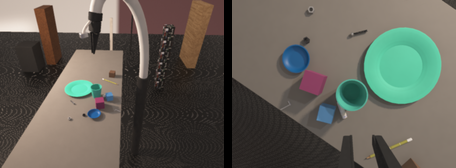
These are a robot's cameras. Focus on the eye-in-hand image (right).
How far is the point at (x=379, y=4) to the cup seen at (x=351, y=95)? I need it in inches. No need to be exact. Leave out the unit.
=> 10
What is the depth value of the plate seen at (x=402, y=65)? I need it in inches. No need to be exact. Leave out the unit.
=> 16
The cube seen at (x=326, y=113) — depth? I need it in inches. No need to be exact. Leave out the unit.
=> 15
Distance from the battery seen at (x=342, y=111) to the plate seen at (x=402, y=65)? I need it in inches. No need to be exact. Leave out the unit.
=> 8
depth of the nut seen at (x=305, y=38)
I need it in inches. No need to be exact. Leave out the unit.
=> 16
camera to the cup seen at (x=351, y=95) distance pls
I need it in inches. No need to be exact. Leave out the unit.
=> 16
the bolt seen at (x=358, y=32) further than 9.5 inches from cam
=> Yes
